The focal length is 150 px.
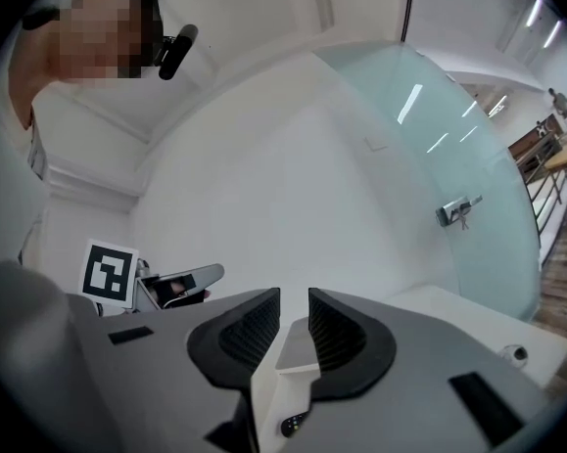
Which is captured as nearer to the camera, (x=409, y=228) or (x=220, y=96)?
(x=409, y=228)

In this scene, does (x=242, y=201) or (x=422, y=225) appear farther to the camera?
(x=242, y=201)

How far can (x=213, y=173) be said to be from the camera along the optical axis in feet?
2.79

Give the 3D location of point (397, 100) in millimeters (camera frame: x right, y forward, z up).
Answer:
(648, 538, 718)

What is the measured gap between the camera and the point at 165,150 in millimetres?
1104

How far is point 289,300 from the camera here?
2.114 ft

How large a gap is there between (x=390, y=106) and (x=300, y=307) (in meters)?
1.16

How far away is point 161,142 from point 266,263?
1.69 meters

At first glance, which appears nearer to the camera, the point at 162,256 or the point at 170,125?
the point at 162,256

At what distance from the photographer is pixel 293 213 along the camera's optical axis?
677 mm

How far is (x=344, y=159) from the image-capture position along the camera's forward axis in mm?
627

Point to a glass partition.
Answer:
[436, 164]

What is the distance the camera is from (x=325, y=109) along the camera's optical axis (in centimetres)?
67.6

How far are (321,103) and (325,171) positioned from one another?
0.47 m

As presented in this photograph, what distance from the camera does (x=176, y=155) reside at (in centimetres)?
102.1

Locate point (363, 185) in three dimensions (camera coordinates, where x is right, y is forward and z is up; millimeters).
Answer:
(358, 592, 181)

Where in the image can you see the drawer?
(294, 355)

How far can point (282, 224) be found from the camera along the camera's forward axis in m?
0.69

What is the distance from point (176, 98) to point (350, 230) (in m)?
2.54

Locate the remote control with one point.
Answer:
[292,425]
